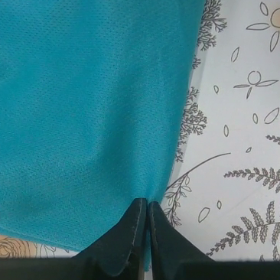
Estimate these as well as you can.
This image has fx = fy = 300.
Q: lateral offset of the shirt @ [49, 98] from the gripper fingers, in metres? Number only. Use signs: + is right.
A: -0.05
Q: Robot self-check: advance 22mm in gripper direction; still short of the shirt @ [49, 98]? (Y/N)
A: Y.
